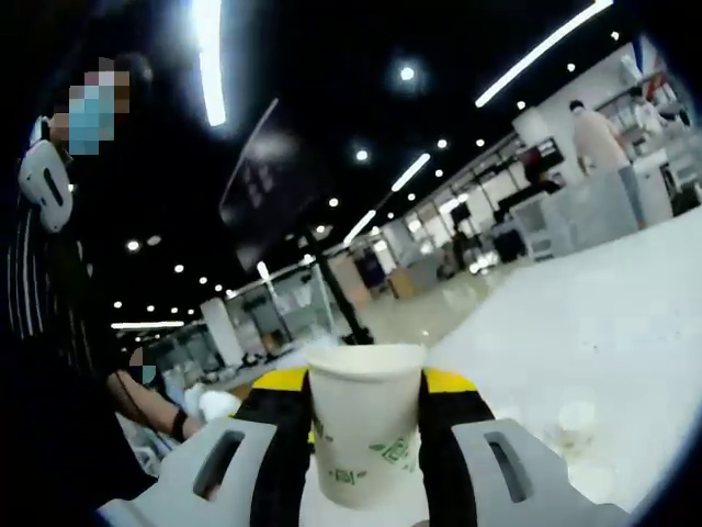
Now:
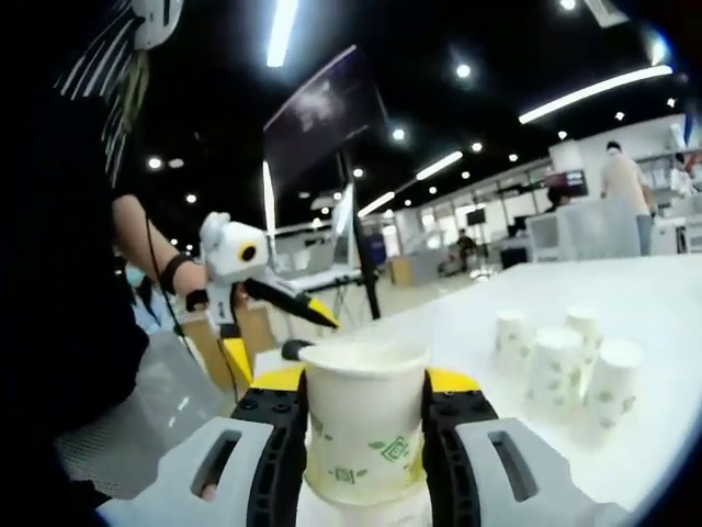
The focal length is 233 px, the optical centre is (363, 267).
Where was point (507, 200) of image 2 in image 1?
[485, 184]
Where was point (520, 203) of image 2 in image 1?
[499, 184]
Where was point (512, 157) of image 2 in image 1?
[479, 142]
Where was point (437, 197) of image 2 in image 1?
[417, 202]
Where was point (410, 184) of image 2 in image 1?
[388, 198]
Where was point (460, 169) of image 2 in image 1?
[432, 169]
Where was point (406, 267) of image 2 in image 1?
[405, 280]
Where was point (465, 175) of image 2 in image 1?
[438, 173]
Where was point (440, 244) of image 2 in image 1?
[433, 248]
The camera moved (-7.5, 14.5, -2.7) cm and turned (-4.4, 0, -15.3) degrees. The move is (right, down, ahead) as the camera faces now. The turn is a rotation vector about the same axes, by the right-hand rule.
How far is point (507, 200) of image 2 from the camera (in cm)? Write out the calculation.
In image 1: (485, 184)
Lens distortion: too large to triangulate
Estimated depth ≈ 452.3 cm
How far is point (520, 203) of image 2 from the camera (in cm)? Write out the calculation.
In image 1: (499, 184)
Lens distortion: too large to triangulate
Estimated depth ≈ 433.7 cm
